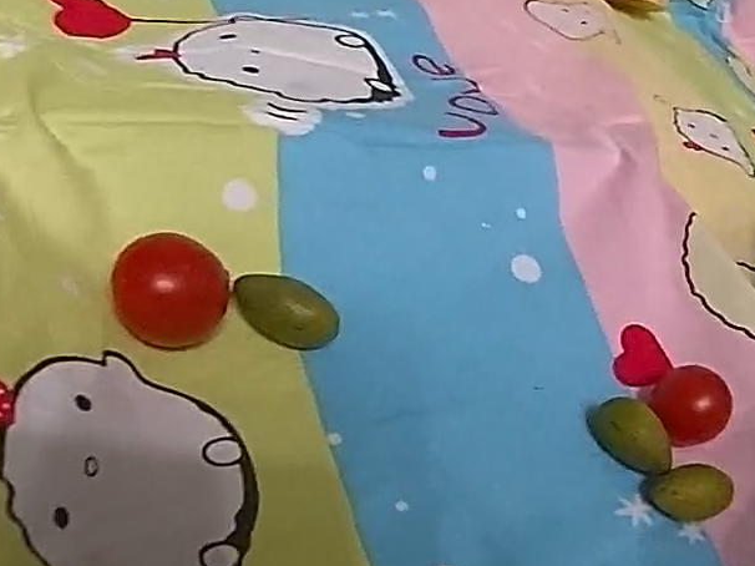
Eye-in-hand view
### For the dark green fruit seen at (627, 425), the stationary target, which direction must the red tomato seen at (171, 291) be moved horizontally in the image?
right

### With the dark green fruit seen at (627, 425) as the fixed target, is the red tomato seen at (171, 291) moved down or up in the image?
down

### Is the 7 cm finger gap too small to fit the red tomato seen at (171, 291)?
no

